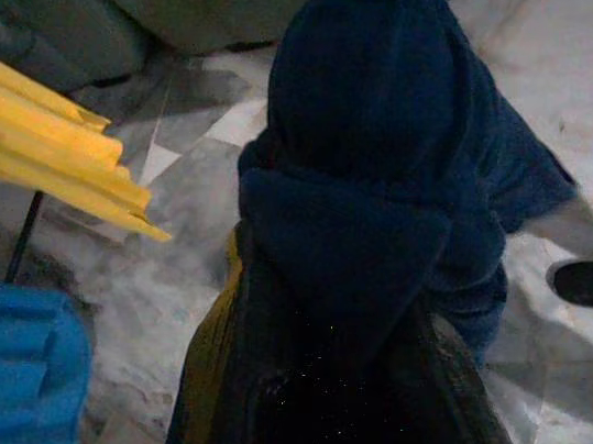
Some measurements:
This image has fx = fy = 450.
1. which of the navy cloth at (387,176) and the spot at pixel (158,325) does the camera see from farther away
The spot at pixel (158,325).
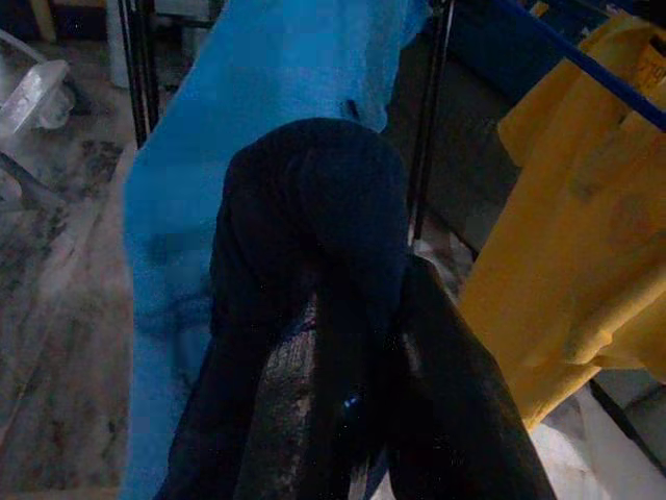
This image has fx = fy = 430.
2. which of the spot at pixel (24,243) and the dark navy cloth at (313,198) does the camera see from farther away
The spot at pixel (24,243).
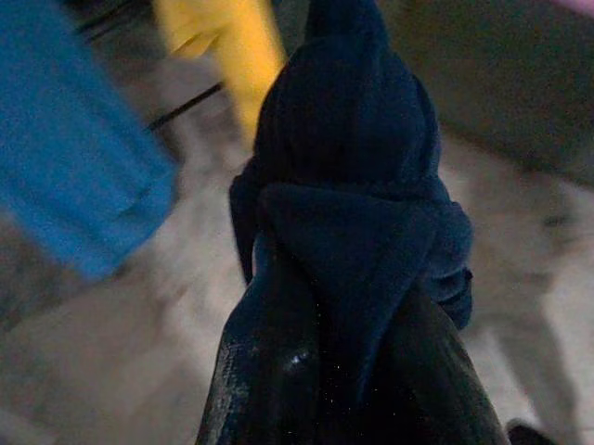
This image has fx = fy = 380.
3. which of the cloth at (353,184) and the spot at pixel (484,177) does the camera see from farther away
The spot at pixel (484,177).
